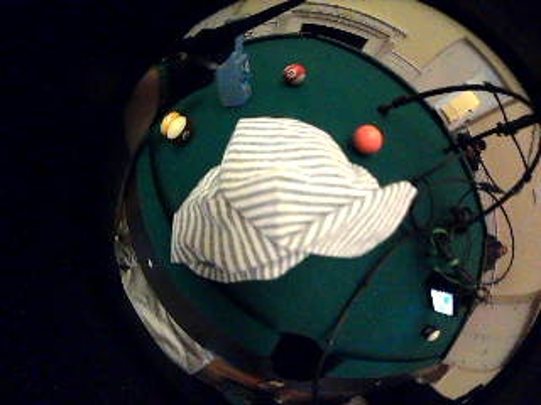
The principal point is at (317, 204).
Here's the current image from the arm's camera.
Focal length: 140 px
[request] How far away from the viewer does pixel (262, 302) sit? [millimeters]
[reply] 171
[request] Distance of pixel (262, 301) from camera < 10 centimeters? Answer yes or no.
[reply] No
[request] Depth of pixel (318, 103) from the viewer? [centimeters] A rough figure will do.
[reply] 28
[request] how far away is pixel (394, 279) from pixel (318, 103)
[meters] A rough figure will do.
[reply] 0.43
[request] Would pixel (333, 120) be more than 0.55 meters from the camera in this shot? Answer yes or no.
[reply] No
